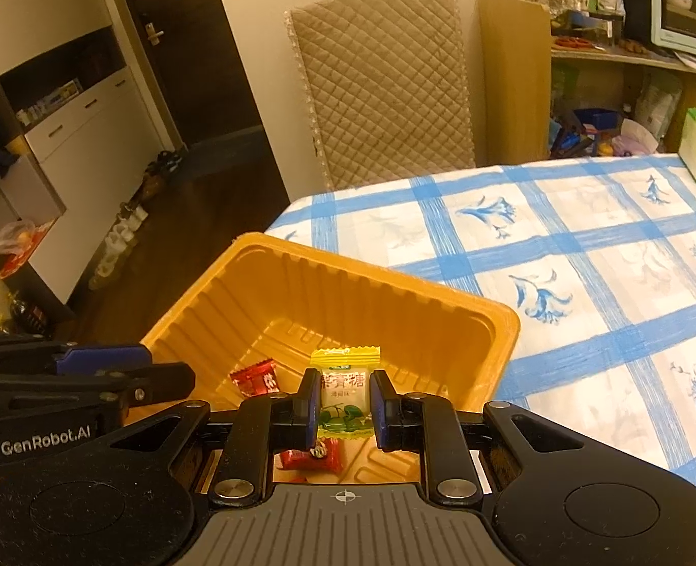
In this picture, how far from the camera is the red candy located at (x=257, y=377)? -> 25.8 cm or so.
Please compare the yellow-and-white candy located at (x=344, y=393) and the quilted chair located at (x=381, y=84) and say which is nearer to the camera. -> Pretty sure it's the yellow-and-white candy.
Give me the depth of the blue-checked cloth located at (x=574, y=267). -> Around 28.8 cm.
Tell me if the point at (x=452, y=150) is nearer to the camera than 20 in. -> No.
